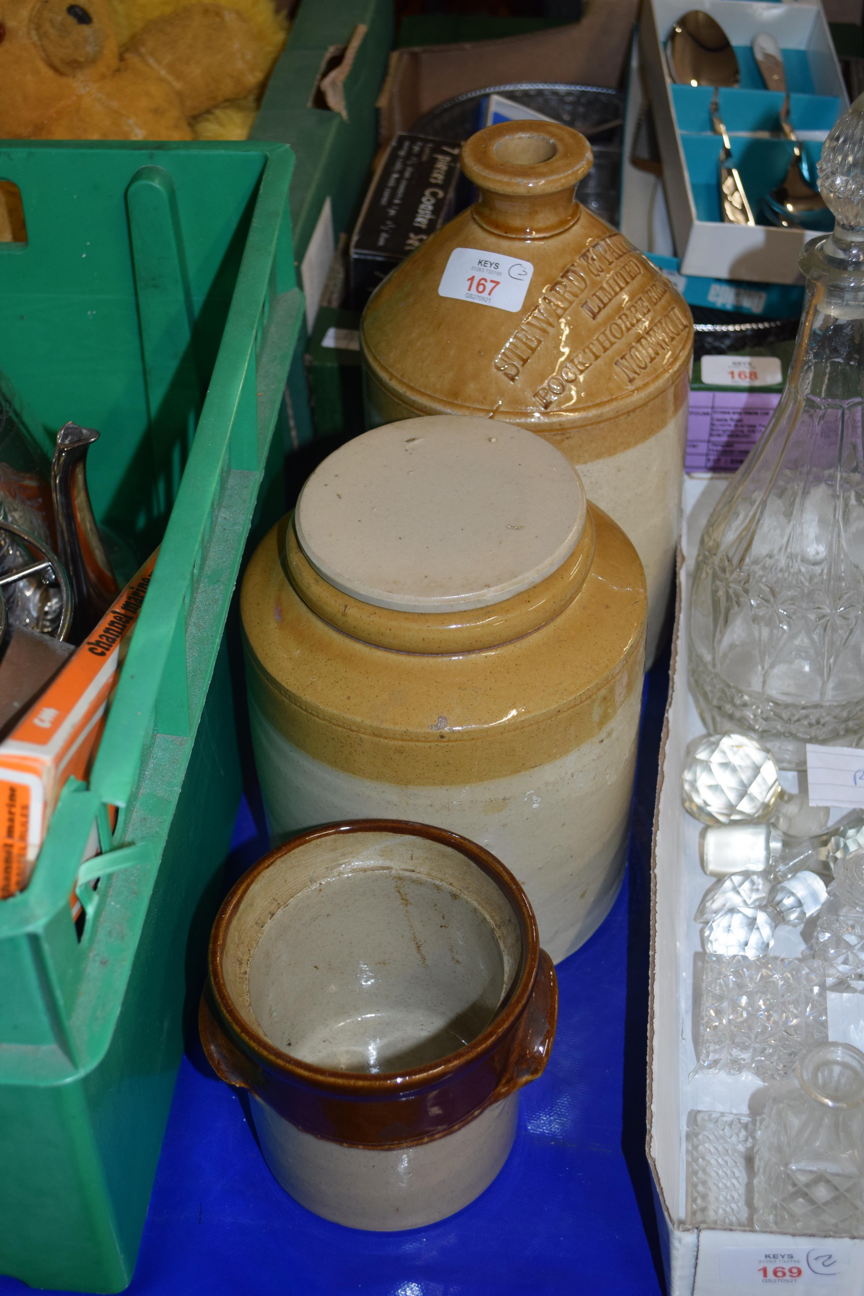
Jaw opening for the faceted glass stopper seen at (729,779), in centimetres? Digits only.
5.2
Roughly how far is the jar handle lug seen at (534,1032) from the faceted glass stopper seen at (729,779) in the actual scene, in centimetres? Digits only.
24.3
